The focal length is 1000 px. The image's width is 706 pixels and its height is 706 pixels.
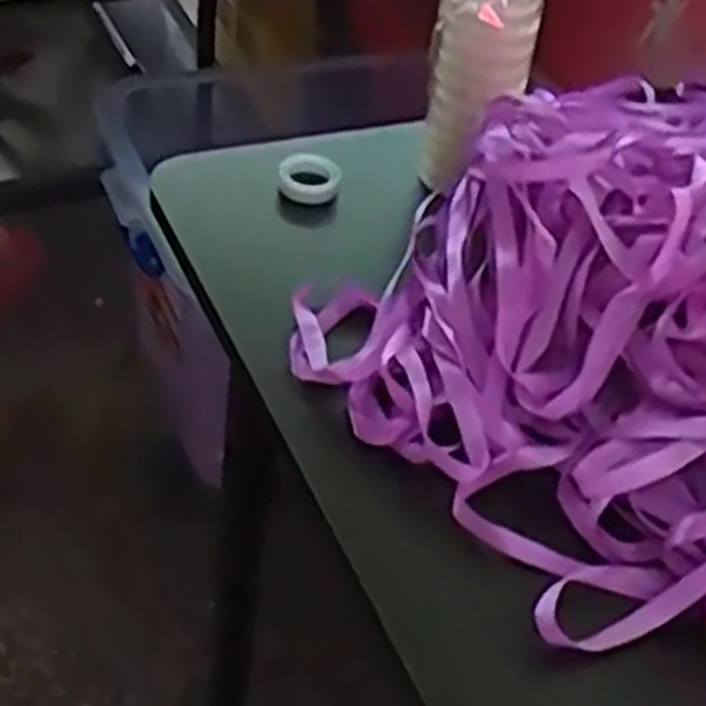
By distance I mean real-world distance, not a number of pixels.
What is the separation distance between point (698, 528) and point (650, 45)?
28.71 inches

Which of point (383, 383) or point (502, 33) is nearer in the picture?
point (383, 383)

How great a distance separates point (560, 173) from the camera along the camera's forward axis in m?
0.497

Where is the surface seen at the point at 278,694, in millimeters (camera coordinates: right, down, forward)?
(-94, 434, 1236)

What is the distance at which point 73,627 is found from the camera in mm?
1196

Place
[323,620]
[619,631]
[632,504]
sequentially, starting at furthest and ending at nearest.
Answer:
[323,620] → [632,504] → [619,631]

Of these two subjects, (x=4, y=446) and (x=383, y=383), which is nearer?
(x=383, y=383)

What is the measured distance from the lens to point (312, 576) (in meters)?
1.166

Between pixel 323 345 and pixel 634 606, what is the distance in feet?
0.606

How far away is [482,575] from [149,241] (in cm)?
52.8

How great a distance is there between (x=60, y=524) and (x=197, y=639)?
27.3 cm

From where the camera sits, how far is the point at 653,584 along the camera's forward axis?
0.403 m

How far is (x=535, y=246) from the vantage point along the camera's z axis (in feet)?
1.561

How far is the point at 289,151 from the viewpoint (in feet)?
2.010

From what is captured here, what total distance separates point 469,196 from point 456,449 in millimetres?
150

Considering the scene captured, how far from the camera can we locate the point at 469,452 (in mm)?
436

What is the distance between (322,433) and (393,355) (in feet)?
0.166

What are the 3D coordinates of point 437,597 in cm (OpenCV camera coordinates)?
(3.6, 10.6, 42.9)

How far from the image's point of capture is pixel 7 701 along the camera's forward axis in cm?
113.9

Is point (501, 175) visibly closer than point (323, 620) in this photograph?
Yes

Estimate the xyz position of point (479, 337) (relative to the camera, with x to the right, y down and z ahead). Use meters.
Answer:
(0.059, -0.007, 0.476)

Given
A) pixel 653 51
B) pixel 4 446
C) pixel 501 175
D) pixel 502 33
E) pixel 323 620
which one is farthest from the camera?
pixel 4 446

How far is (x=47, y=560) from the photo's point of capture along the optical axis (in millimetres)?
1267
